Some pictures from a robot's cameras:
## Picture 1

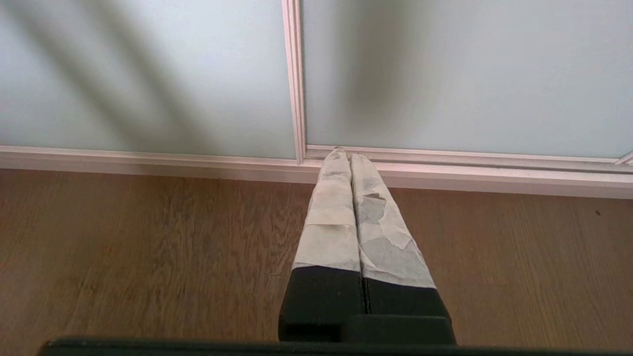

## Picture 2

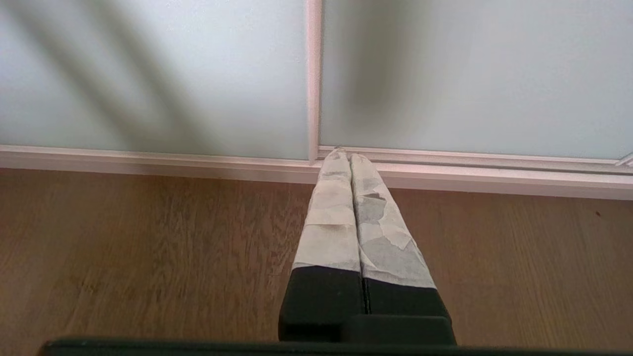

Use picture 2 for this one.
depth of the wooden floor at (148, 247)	67 centimetres
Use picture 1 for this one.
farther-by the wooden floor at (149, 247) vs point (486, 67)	23 centimetres
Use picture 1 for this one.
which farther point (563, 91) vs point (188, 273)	point (188, 273)
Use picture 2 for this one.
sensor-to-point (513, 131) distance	57 centimetres
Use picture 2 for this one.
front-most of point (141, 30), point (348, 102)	point (141, 30)
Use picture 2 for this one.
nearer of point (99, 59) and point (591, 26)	point (591, 26)
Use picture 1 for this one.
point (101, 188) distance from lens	73 centimetres
